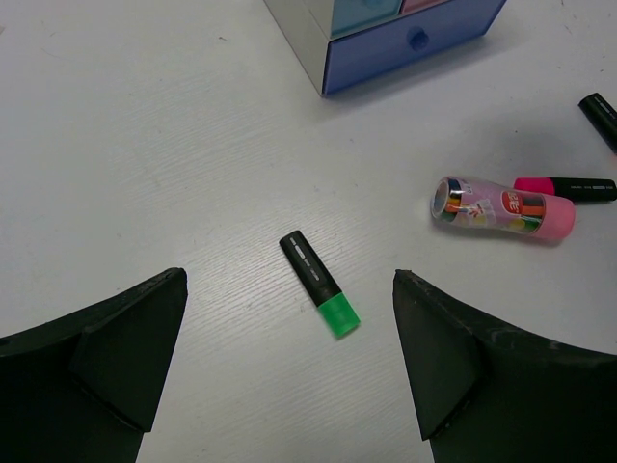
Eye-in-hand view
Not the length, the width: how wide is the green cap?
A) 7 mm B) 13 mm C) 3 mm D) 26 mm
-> D
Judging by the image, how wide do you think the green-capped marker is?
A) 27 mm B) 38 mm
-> A
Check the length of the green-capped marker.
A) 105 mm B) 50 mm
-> A
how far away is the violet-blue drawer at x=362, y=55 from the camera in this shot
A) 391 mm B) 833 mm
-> A
